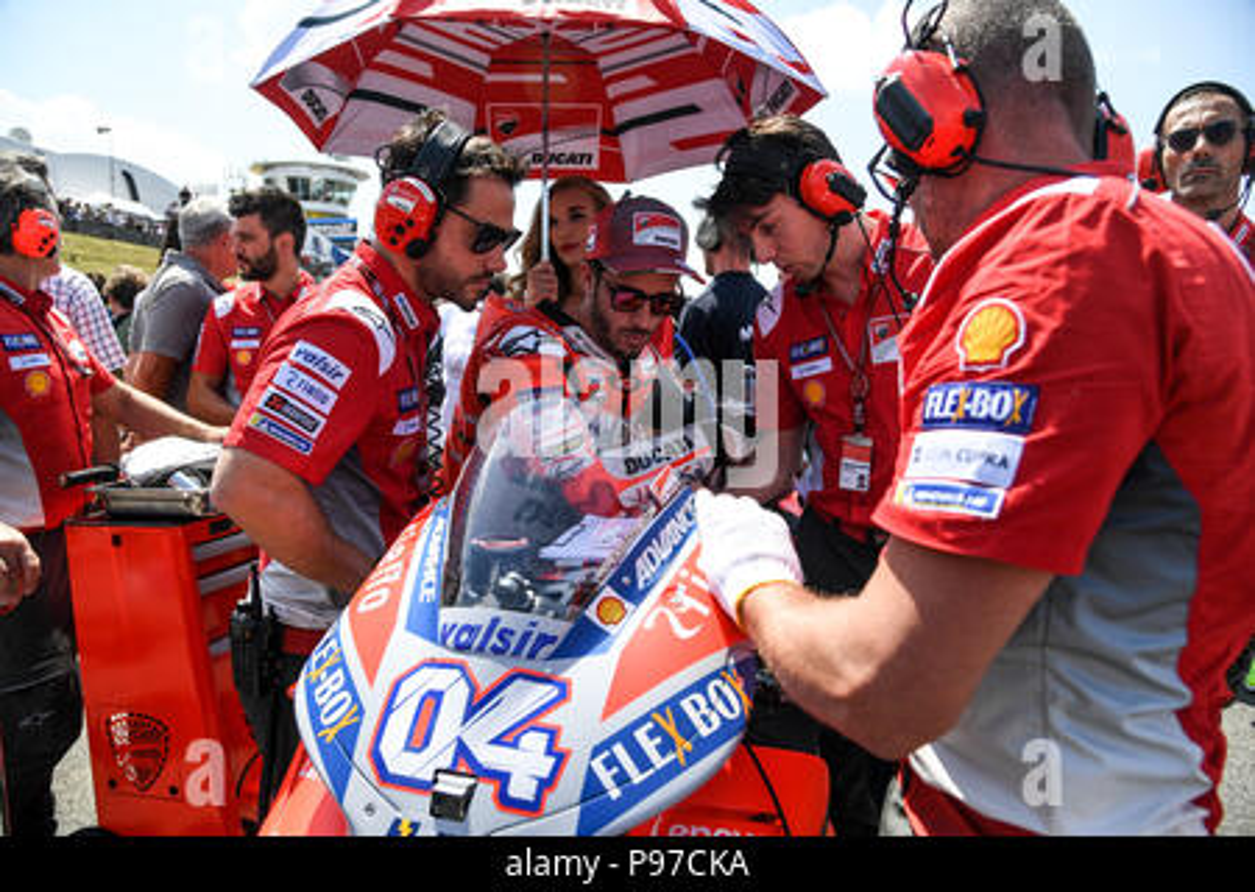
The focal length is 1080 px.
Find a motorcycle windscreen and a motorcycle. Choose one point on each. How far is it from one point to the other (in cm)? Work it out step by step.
Motorcycle windscreen: at (536, 517), depth ≈ 123.9 cm
Motorcycle: at (542, 673), depth ≈ 113.1 cm
Offset across the image ≈ 15.8 cm
Depth offset = 123.9 - 113.1 = 10.8 cm
Straight-line distance = √(offset across the image² + depth offset²) = √(15.8² + 10.8²) = 19.1 cm
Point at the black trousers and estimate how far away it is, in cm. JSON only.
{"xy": [835, 748], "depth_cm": 196.9}
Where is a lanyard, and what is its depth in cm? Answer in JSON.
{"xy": [854, 369], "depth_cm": 195.1}
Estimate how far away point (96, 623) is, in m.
1.84
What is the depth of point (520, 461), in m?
1.28
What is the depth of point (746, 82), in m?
2.53
